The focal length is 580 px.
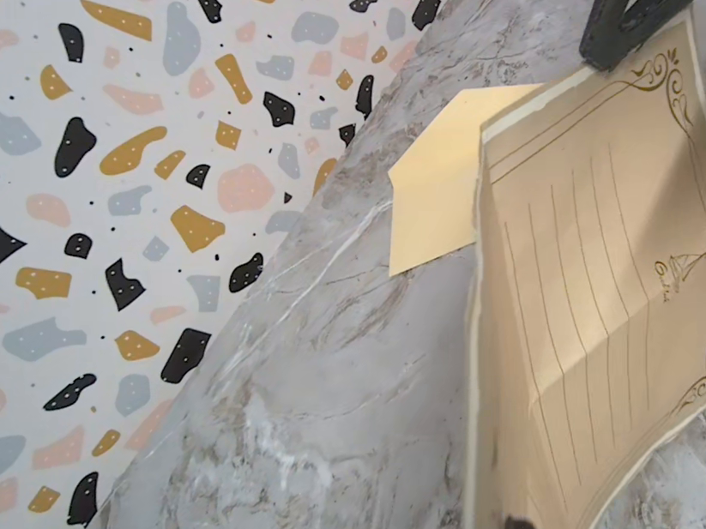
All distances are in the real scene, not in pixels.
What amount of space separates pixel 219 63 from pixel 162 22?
0.199 feet

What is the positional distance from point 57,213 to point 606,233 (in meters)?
0.531

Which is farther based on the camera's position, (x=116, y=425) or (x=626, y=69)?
(x=116, y=425)

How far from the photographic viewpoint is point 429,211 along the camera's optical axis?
0.559 metres

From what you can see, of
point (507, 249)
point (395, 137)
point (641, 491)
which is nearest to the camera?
point (507, 249)

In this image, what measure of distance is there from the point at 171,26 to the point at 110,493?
1.395 ft

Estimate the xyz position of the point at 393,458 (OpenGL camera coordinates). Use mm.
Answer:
(35, -135, -446)

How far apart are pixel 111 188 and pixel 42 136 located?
6.7cm

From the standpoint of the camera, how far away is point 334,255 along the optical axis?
2.041 ft

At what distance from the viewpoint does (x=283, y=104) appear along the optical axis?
695 mm

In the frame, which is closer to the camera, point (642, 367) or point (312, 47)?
point (642, 367)

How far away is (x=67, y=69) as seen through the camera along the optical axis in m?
0.578

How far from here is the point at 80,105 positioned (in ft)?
1.937

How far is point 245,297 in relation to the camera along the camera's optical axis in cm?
68.0

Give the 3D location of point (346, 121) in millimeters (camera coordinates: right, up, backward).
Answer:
(-1, 167, -742)

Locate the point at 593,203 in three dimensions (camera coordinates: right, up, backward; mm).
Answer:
(83, 19, -186)

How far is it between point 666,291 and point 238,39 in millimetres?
553

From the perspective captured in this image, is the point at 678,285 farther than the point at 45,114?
No

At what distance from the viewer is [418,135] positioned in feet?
2.096

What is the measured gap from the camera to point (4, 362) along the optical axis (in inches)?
23.65

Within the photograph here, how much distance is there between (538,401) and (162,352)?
1.798 feet

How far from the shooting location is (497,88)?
538 mm

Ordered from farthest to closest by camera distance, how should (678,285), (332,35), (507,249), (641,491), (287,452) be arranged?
(332,35)
(287,452)
(641,491)
(678,285)
(507,249)
